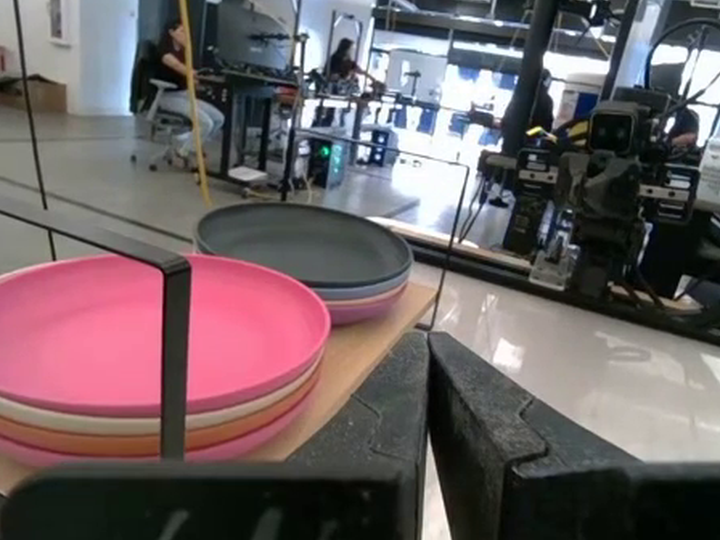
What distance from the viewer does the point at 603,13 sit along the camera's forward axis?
1109mm

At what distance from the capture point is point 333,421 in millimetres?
68

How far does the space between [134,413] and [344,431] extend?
162 millimetres

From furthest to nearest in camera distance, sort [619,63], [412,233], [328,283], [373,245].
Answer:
[619,63] → [412,233] → [373,245] → [328,283]

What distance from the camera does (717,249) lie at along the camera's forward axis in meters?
0.913

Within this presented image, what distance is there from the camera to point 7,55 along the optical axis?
5.409m

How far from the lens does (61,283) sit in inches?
11.98

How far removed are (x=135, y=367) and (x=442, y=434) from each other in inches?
9.20

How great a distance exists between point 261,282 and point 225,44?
389.8 cm

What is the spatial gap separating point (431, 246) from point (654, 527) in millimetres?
778

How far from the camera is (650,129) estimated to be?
0.549 m

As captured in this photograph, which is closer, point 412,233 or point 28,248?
point 412,233

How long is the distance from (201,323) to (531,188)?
85.9 cm

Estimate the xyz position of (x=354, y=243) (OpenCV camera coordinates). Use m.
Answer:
(-0.005, -0.026, 0.513)

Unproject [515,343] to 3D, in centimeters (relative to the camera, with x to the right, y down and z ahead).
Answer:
(17.0, 8.0, 56.2)

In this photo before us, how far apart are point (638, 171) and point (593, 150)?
0.209ft

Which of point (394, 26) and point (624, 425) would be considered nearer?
point (624, 425)

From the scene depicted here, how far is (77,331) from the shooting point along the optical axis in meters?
0.292

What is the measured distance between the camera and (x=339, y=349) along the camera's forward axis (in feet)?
1.335

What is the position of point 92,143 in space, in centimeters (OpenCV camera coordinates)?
(-240.1, -113.6, 475.1)

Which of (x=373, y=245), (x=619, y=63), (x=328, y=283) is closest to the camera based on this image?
(x=328, y=283)

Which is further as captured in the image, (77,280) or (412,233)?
(412,233)

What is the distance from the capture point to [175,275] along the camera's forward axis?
0.491ft
